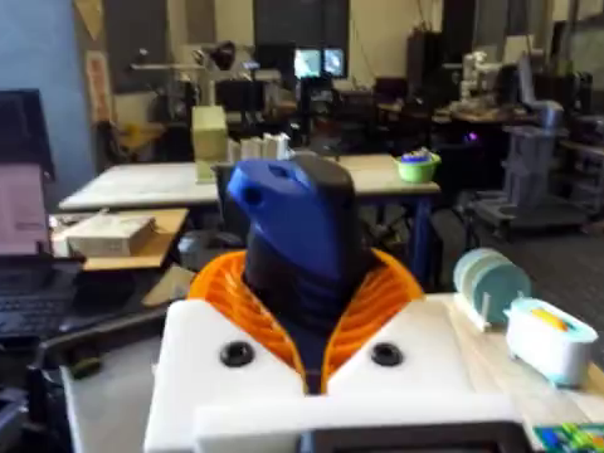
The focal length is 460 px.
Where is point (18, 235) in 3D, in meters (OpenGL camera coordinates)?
(-0.613, -0.020, -1.001)

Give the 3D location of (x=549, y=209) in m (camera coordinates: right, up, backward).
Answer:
(1.823, 0.126, -3.387)

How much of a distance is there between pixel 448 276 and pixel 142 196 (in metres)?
1.71

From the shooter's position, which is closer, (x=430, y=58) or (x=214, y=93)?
(x=214, y=93)

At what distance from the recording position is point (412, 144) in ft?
14.20

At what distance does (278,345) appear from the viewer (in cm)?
12.3

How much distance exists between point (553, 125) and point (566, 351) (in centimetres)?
301.4

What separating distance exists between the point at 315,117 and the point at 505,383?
13.206 ft

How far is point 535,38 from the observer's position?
13.758 ft

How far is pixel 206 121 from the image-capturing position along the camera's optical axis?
2.06 metres

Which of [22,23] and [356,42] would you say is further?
[356,42]

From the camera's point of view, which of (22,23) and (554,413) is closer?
(554,413)

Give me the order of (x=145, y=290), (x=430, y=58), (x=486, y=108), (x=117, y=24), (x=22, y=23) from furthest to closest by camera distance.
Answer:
(x=430, y=58) → (x=486, y=108) → (x=117, y=24) → (x=22, y=23) → (x=145, y=290)

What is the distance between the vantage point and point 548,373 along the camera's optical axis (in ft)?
2.36

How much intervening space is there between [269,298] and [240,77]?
13.410ft

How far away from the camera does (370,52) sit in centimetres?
507.4

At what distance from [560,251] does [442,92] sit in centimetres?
215.5

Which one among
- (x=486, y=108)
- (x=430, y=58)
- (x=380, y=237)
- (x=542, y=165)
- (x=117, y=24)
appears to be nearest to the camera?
(x=380, y=237)

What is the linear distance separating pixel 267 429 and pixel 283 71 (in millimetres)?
4742

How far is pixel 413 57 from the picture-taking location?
5.04 m

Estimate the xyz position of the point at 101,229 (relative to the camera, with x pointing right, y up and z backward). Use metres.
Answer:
(-0.602, -0.009, -1.389)

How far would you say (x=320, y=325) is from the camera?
0.15m

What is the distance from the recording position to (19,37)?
215.1 centimetres
